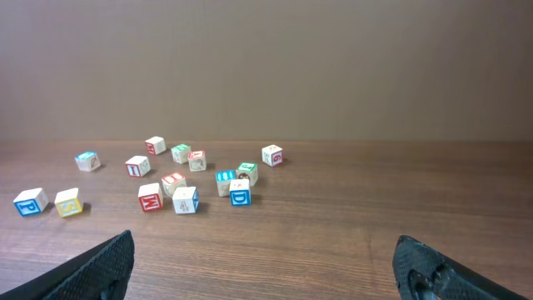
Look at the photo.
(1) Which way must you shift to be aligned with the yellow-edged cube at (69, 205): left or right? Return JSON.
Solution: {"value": "left"}
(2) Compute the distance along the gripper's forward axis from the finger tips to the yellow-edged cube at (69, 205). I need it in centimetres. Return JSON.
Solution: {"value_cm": 27.1}
